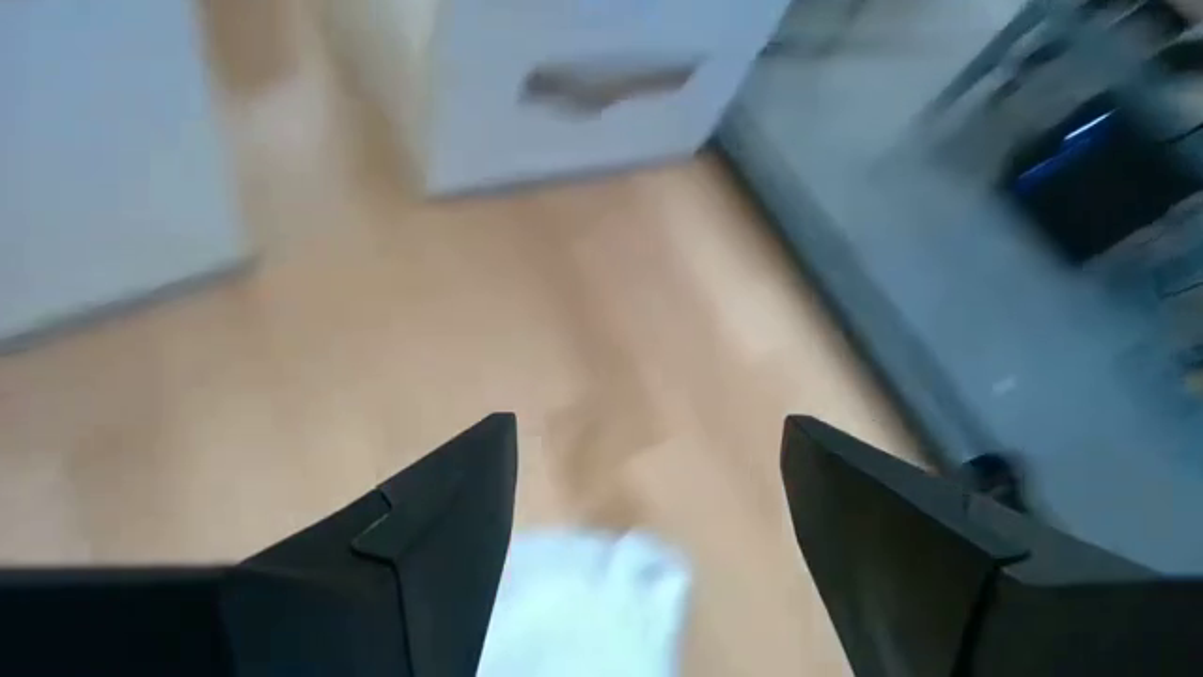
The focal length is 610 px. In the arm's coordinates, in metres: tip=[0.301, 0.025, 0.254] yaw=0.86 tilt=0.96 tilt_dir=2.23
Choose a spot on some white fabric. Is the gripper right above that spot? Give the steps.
White fabric: at (594, 585)
Where the gripper would land: (483, 634)
Error right in the image ≈ 0.063 m
Error up in the image ≈ 0.028 m
Image right, in the arm's axes = (cos(yaw), sin(yaw)) = (cos(0.86), sin(0.86)) = (0.652, 0.758)
Image up, in the arm's axes = (-sin(yaw), cos(yaw)) = (-0.758, 0.652)
Move = error right × image right + error up × image up = 0.063 × (0.652, 0.758) + 0.028 × (-0.758, 0.652) = (0.020, 0.066) m
Goal = tip + move = (0.301, 0.025) + (0.020, 0.066) = (0.321, 0.091) m
Distance to move = √(0.020² + 0.066²) = 0.069 m
Lined up (within 0.02 m)? 0.069 ≥ 0.02, so no
